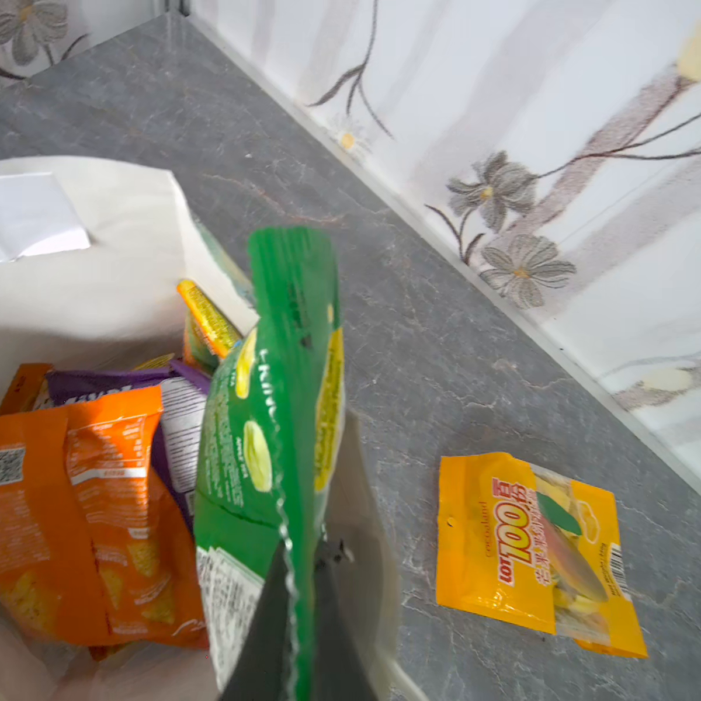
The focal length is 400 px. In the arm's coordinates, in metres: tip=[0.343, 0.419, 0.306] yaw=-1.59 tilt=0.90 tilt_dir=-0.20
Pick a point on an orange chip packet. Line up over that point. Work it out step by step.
Orange chip packet: pixel (56, 502)
Spot straight below the gripper: (224, 534)
Offset right in the image: about -0.094 m
Offset up in the image: about 0.017 m
Image right, in the arm's axes = (cos(yaw), sin(yaw)) = (cos(-1.59), sin(-1.59)) = (-0.019, -1.000)
Image up, in the arm's axes = (-sin(yaw), cos(yaw)) = (1.000, -0.019)
Move = offset right * image right + offset up * image up = -0.094 * (-0.019, -1.000) + 0.017 * (1.000, -0.019) = (0.019, 0.094) m
Target = tip + move = (0.343, 0.419) + (0.019, 0.094) = (0.362, 0.513) m
Length of the move = sqrt(0.019^2 + 0.094^2) = 0.096 m
Lined up already (within 0.02 m)? 0.096 >= 0.02, so no
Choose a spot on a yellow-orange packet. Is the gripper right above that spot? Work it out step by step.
Yellow-orange packet: pixel (531, 551)
Spot straight below the gripper: (224, 534)
Offset right in the image: about 0.249 m
Offset up in the image: about -0.013 m
Image right, in the arm's axes = (cos(yaw), sin(yaw)) = (cos(-1.59), sin(-1.59)) = (-0.019, -1.000)
Image up, in the arm's axes = (-sin(yaw), cos(yaw)) = (1.000, -0.019)
Move = offset right * image right + offset up * image up = 0.249 * (-0.019, -1.000) + (-0.013) * (1.000, -0.019) = (-0.018, -0.249) m
Target = tip + move = (0.343, 0.419) + (-0.018, -0.249) = (0.325, 0.170) m
Length of the move = sqrt((-0.018)^2 + (-0.249)^2) = 0.250 m
Lined up (within 0.02 m)? 0.250 >= 0.02, so no
